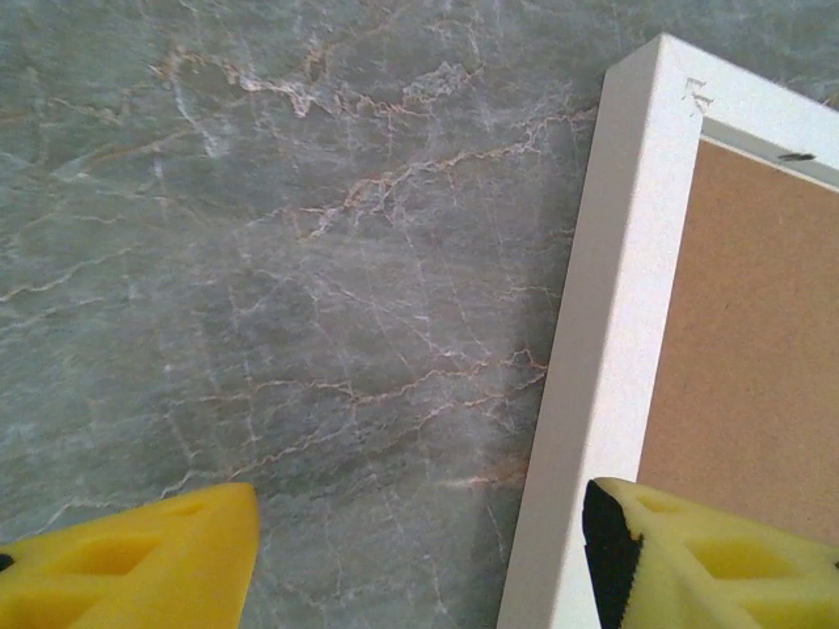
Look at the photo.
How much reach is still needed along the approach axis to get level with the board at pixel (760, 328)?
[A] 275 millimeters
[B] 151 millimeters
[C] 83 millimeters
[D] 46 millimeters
C
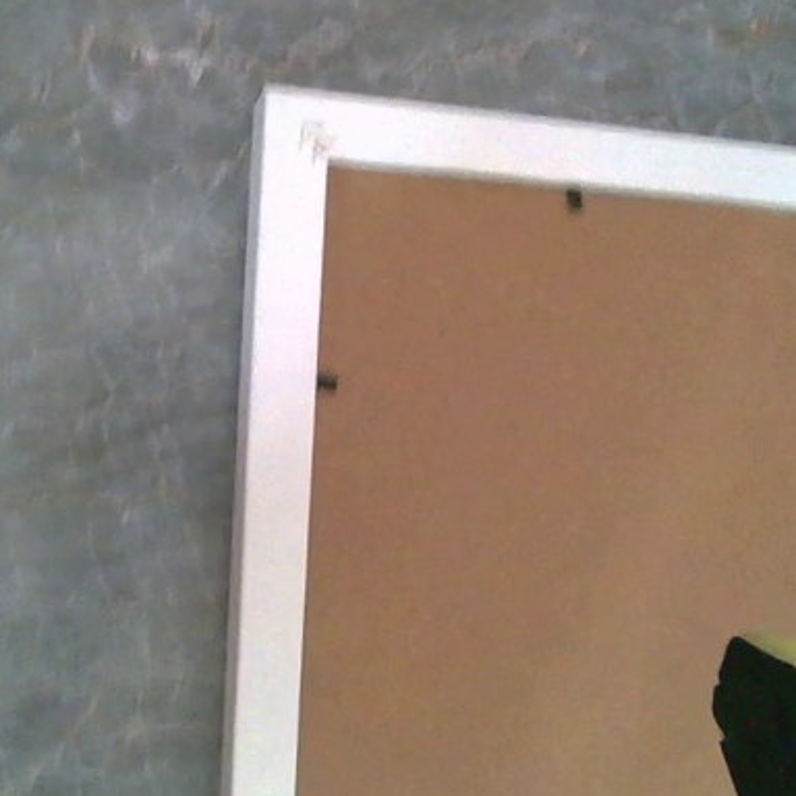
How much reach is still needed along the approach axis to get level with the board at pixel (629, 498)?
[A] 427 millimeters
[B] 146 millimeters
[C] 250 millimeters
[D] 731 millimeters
B
